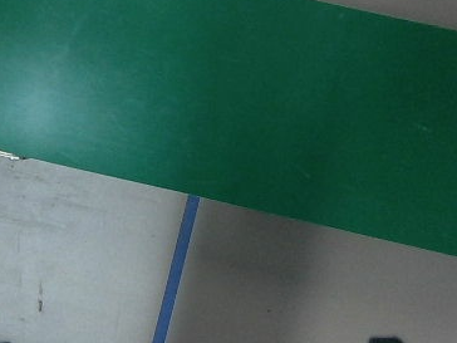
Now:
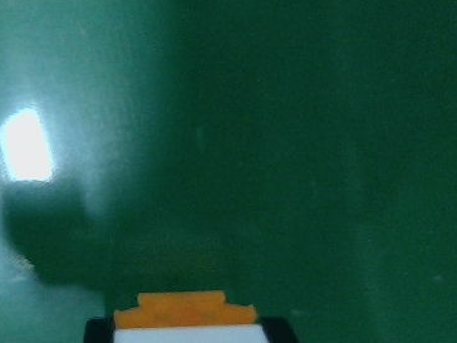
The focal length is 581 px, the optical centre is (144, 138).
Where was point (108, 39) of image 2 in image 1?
out of view
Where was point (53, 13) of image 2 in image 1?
out of view
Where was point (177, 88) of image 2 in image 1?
out of view
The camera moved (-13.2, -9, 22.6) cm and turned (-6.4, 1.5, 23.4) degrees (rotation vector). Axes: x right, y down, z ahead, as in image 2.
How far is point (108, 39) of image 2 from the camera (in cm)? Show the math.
Match in image 1: out of view, so can't triangulate
Depth ≈ 15.9 cm
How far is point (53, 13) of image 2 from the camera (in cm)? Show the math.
Match in image 1: out of view, so can't triangulate
Depth ≈ 15.7 cm
